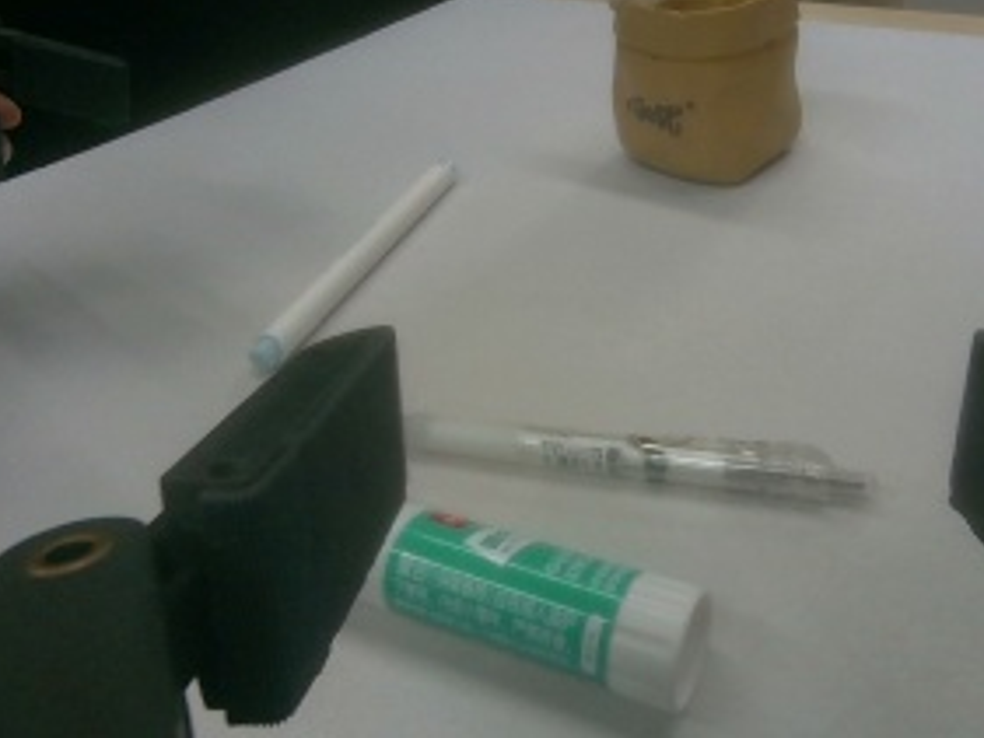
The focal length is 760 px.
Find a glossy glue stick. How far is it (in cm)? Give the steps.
Pixel: (597, 617)
Edges: (524, 655), (560, 549)
Apparent size = sqrt((560 - 524)^2 + (655 - 549)^2) = 112 px
Real size ≈ 2.3 cm
Distance from the camera = focal length * real size / apparent size = 760 * 2.3 / 112 = 15.6 cm
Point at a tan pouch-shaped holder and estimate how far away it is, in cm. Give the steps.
Pixel: (705, 47)
Edges: (614, 71), (793, 71)
Apparent size = 793 - 614 = 179 px
Real size ≈ 7.6 cm
Distance from the camera = focal length * real size / apparent size = 760 * 7.6 / 179 = 32.3 cm
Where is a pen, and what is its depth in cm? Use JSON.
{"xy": [295, 323], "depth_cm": 28.3}
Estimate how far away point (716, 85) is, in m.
0.304
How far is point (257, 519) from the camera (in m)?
0.065
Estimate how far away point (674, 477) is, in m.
0.204
